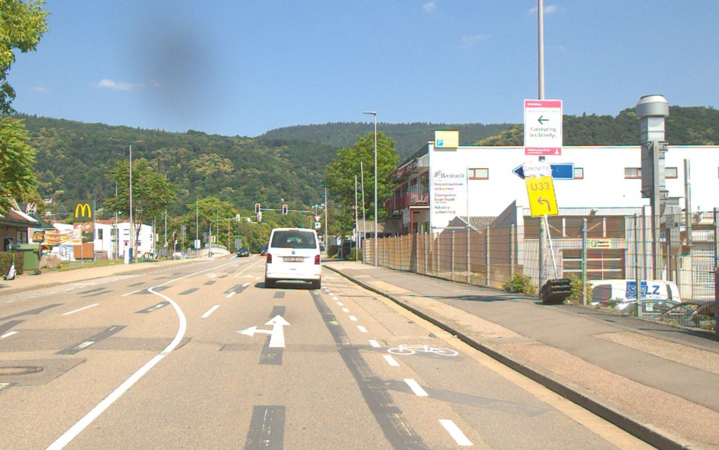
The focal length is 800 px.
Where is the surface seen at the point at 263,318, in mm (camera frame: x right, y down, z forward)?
(-2058, 1911, 17201)

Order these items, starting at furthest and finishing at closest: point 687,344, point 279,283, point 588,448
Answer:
point 279,283, point 687,344, point 588,448

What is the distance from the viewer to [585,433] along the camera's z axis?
7.09 meters

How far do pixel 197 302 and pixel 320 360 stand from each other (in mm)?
11231

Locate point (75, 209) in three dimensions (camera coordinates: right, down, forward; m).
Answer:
(-21.35, -1.15, 59.43)

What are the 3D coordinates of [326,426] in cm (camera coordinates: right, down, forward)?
(-29, 170, 711)

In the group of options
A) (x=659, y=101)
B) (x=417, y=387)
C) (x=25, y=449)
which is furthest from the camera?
(x=659, y=101)

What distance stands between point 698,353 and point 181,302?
47.9 feet

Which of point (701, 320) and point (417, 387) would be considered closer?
point (417, 387)

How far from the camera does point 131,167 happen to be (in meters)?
70.1

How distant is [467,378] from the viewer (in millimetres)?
9755

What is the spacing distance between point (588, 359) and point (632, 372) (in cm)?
99

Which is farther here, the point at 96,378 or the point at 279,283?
the point at 279,283

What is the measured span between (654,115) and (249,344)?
31.2 m

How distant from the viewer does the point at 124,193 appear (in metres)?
68.7

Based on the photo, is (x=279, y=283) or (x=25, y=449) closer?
(x=25, y=449)

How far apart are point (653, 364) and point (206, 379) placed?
5.37m

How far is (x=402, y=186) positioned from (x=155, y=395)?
7101 cm

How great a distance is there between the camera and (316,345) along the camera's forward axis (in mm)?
12907

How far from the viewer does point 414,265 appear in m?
36.4

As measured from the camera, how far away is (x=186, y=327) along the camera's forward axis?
49.6ft

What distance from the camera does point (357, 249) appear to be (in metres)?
73.2

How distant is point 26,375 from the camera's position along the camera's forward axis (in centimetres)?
951
